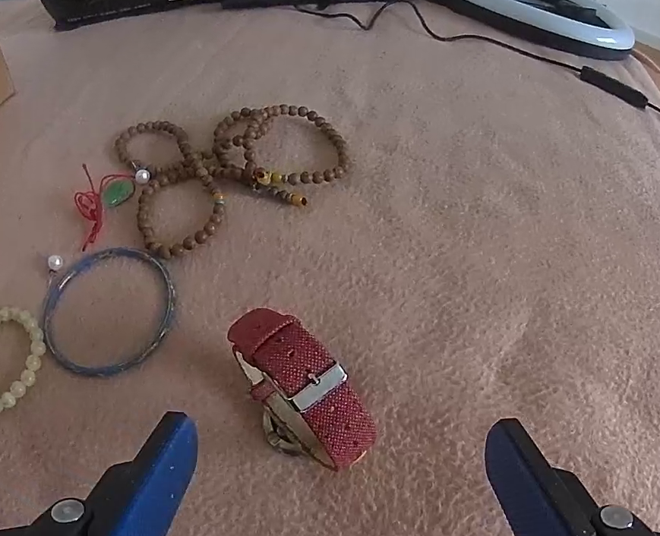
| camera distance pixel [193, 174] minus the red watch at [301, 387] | 5 inches |
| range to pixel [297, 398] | 5 inches |
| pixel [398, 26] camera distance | 16 inches |
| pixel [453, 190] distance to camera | 10 inches |
